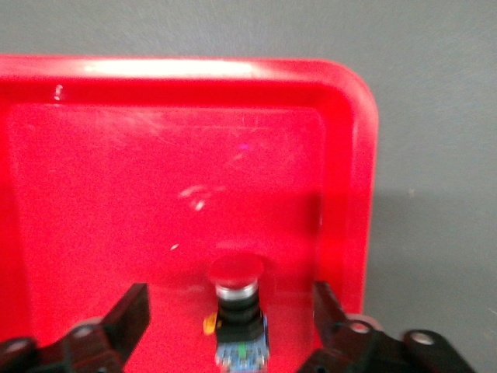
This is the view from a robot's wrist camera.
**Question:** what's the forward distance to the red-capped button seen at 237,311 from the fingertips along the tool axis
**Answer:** 0.032 m.

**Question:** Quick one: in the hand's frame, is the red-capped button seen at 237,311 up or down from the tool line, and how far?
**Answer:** 0.020 m down.

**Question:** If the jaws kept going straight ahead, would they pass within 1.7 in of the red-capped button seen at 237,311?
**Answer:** yes

